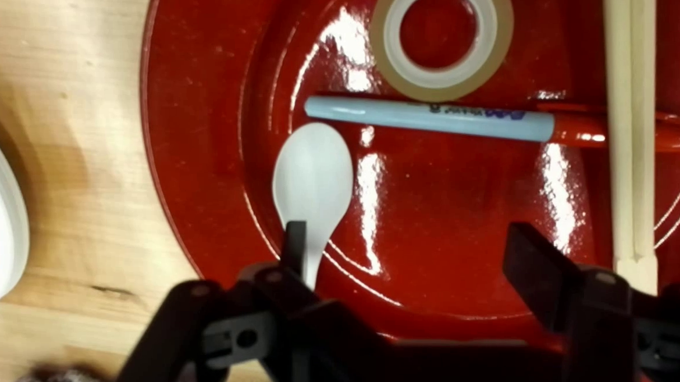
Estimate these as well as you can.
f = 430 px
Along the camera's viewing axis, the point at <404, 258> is 7.6 inches out.
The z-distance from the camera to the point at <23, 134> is 7.9 inches.
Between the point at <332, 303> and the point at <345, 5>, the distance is 4.2 inches.
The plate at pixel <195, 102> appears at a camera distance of 6.3 inches.
